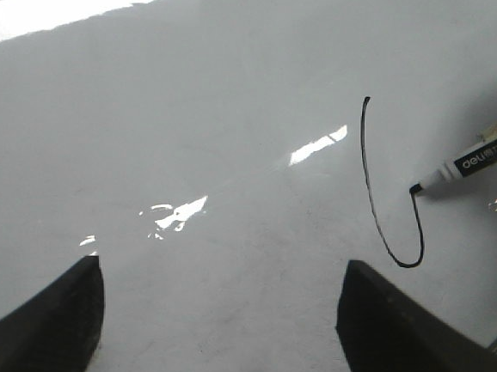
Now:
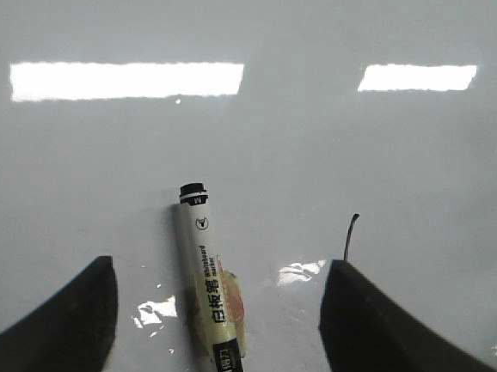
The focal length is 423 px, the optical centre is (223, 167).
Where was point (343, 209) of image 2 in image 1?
[353, 96]
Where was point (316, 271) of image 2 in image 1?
[337, 168]
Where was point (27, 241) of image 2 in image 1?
[30, 217]
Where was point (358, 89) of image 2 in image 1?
out of view
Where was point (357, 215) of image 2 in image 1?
[368, 98]
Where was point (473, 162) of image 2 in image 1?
[484, 7]
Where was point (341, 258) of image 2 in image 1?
[360, 148]
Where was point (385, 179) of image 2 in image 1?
[393, 51]
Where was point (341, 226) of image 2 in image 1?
[354, 115]
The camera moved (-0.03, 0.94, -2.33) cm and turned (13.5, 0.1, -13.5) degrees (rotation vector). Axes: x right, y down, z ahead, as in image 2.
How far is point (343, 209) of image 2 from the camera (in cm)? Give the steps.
Same point in image 1: (353, 96)
Lens distortion: small
With the camera's turn undone = (353, 96) rotated by (-13.5, -0.1, 13.5) degrees = (353, 228)
Shift in y = 228 - 209 = 19 px
Pixels from centre = 228 - 167 = 61 px
Depth = (focal length * move down - pixels from centre * move ahead) / shift = (423 * 0.94 - 61 * (-2.33)) / 19 = (397.62 - (-142.13)) / 19 = 539.75 / 19 = 28.4 cm
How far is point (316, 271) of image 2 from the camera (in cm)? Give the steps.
Same point in image 1: (337, 168)
Lens distortion: small
With the camera's turn undone = (337, 168) rotated by (-13.5, -0.1, 13.5) degrees = (325, 297)
Shift in y = 297 - 271 = 26 px
Pixels from centre = 297 - 167 = 130 px
Depth = (focal length * move down - pixels from centre * move ahead) / shift = (423 * 0.94 - 130 * (-2.33)) / 26 = (397.62 - (-302.9)) / 26 = 700.52 / 26 = 26.9 cm
